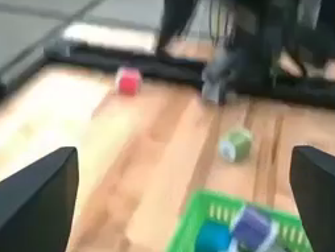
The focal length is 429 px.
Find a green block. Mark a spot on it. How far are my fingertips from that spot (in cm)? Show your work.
Where the fingertips would meet: at (187, 161), depth ≈ 11.0 cm
Green block: at (235, 146), depth ≈ 53.8 cm
Ahead = object depth - fingertip depth = 53.8 - 11.0 = 42.8 cm
Right of the fingertips ≈ 10.0 cm
Down from the fingertips ≈ 5.5 cm
Total distance = √(ahead² + right² + down²) = √(42.8² + 10.0² + 5.5²) = 44.3 cm
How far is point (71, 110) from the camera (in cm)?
64.9
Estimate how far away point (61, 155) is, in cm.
9.9
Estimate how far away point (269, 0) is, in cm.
34.2
